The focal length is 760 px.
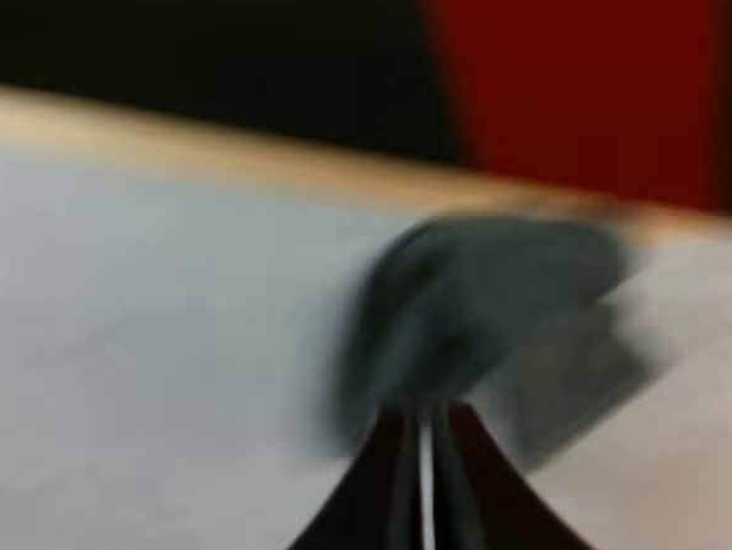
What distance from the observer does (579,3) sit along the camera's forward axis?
665mm

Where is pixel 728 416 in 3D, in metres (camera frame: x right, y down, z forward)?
(0.233, 0.091, 0.488)

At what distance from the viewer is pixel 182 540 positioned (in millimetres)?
437

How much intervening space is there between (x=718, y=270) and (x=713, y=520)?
0.187 metres

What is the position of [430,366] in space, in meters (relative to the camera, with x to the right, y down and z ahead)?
(0.041, 0.058, 0.484)

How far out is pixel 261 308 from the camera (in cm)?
52.9

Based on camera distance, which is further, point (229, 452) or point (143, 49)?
point (143, 49)

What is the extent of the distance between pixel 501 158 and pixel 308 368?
380 millimetres

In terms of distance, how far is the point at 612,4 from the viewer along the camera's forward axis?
25.95 inches

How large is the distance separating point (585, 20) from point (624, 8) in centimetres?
3.4

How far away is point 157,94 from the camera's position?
25.88 inches

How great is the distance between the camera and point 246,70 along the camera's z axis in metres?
0.700

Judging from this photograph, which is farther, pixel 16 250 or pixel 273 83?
pixel 273 83

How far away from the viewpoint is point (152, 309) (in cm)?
52.8

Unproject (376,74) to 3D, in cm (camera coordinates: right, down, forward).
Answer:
(1.0, -19.2, 73.8)

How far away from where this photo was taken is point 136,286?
1.768 ft

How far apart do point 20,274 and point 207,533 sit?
0.236m

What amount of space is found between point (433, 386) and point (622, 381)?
126 mm

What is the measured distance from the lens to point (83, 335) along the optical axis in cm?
51.6

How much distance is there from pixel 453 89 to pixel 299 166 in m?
0.205
